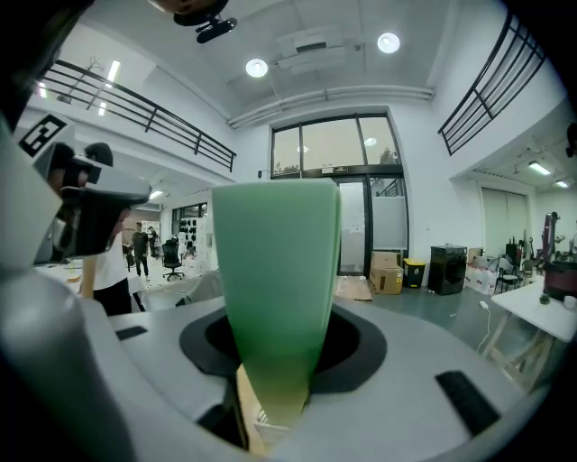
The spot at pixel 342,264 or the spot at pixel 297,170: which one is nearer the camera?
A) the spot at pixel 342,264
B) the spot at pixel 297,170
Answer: A
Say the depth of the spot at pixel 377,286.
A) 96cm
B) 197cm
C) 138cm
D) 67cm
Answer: B
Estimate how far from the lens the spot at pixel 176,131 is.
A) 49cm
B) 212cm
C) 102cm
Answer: B
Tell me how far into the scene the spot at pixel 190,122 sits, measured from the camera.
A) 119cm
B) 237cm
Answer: B
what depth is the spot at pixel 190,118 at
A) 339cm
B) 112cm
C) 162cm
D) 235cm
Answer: D
